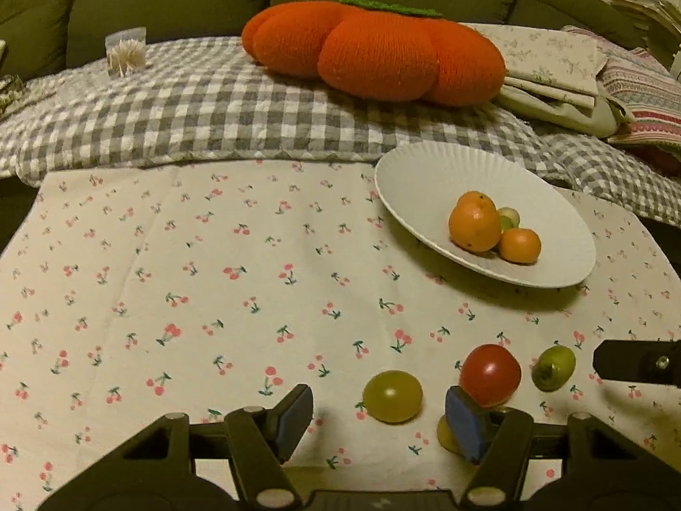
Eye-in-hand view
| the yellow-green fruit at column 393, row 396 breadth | 3 centimetres |
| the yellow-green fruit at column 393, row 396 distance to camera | 18 centimetres |
